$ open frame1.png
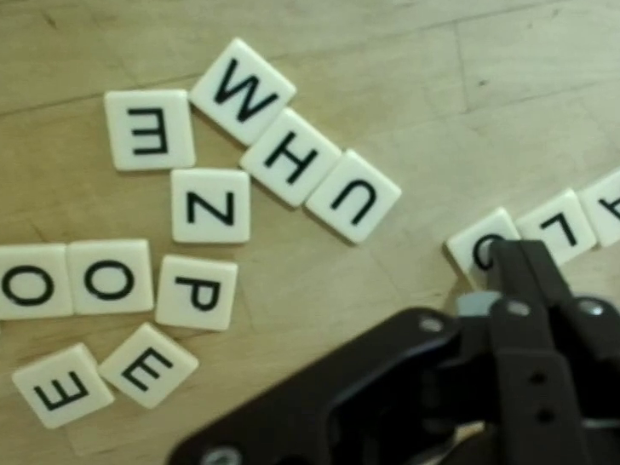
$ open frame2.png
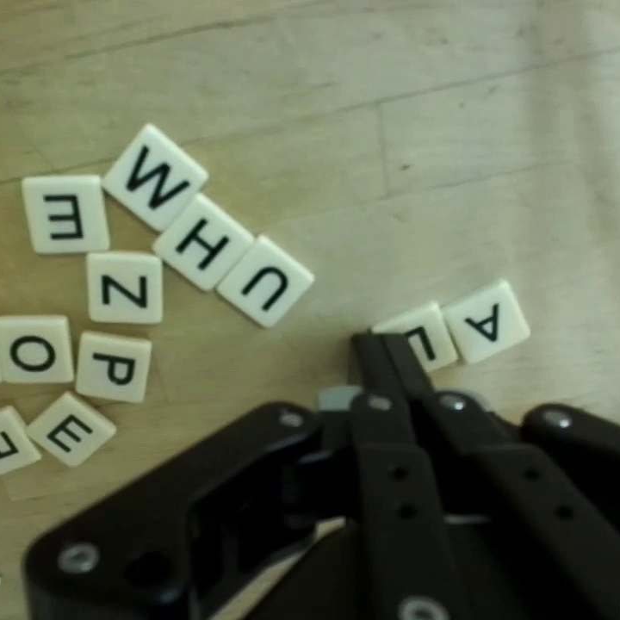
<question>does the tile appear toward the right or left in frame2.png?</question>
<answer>left</answer>
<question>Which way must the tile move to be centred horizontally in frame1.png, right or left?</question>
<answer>right</answer>
